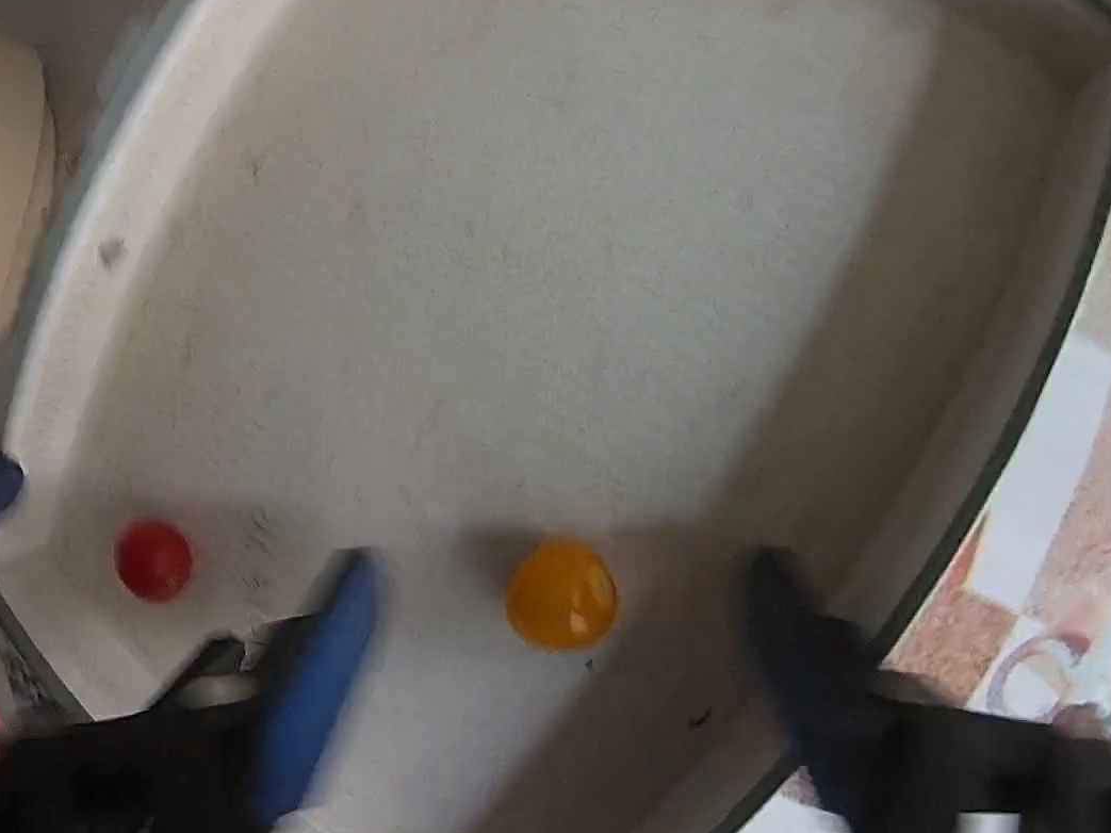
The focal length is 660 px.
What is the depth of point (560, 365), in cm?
13.6
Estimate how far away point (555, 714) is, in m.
0.136
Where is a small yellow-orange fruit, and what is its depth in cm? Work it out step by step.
Location: (562, 594)
Edges: (562, 538), (562, 652)
Size in the image = 652 - 538 = 114 px
True size ≈ 2.3 cm
Distance from the camera = focal length · true size / size in the image = 660 · 2.3 / 114 = 13.3 cm
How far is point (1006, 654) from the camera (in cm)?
11.8
